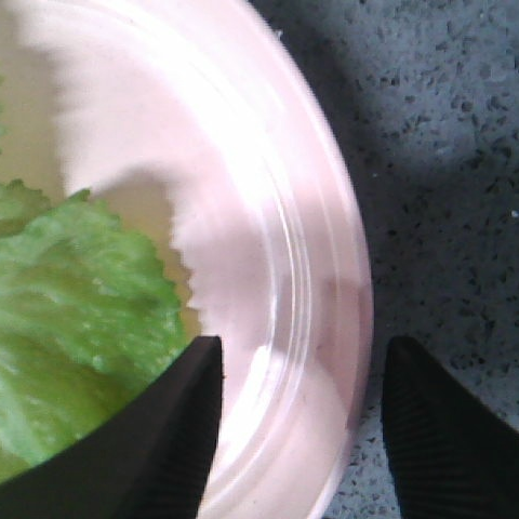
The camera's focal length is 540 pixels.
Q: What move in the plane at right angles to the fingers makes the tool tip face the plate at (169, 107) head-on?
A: Left 0.034 meters and up 0.054 meters.
